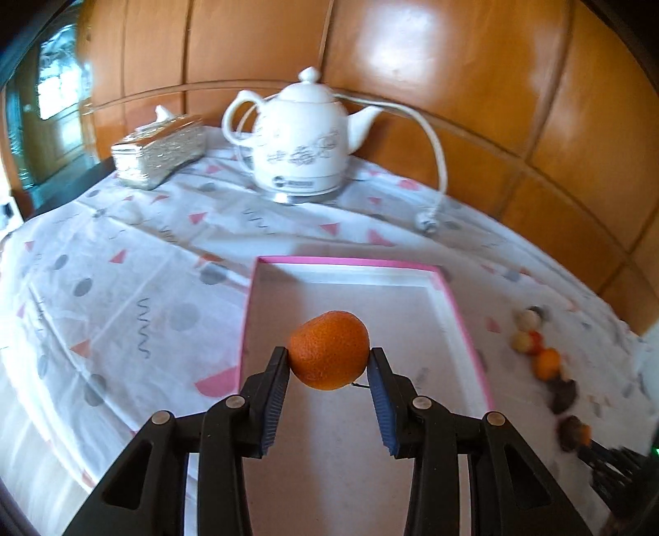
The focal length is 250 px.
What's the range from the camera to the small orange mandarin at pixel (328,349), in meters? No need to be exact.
0.10 m
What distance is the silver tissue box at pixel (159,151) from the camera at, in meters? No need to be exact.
0.32 m
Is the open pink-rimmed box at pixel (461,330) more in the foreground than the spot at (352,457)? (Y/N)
N
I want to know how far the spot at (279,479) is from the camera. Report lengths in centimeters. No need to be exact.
13 cm
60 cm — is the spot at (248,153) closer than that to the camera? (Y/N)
Y
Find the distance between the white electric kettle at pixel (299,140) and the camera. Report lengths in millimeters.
283 mm
